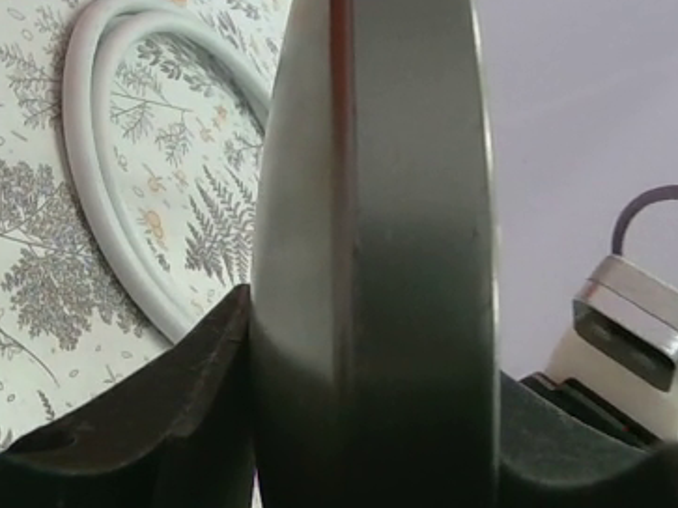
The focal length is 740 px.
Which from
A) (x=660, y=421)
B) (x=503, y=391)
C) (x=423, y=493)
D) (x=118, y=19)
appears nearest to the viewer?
(x=423, y=493)

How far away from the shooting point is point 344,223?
0.066m

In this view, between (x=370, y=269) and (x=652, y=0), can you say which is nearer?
(x=370, y=269)

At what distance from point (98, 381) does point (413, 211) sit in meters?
0.305

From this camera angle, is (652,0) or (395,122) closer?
(395,122)

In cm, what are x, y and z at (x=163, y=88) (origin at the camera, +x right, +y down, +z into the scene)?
(-11.5, -10.8, 47.5)

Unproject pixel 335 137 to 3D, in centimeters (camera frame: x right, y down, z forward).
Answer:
(0.0, -1.1, 6.9)

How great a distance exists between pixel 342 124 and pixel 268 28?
0.656 m

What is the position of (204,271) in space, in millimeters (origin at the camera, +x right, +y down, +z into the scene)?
(-82, 11, 451)

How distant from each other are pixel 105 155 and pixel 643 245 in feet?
2.236

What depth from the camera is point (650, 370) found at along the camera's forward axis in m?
0.270

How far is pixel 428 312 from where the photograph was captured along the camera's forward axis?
0.065 meters

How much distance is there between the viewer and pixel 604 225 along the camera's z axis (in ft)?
2.885

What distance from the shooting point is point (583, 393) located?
0.942 feet

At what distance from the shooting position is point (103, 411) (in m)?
0.086

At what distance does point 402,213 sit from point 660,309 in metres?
0.217

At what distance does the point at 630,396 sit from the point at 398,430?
0.241 metres

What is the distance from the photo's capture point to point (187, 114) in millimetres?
496

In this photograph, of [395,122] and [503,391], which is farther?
[503,391]

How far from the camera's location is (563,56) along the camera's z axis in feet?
3.006

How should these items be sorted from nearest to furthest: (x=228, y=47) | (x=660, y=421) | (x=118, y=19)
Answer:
(x=660, y=421) < (x=118, y=19) < (x=228, y=47)

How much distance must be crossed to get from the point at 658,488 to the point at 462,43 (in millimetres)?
47

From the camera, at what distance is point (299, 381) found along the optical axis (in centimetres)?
8.0
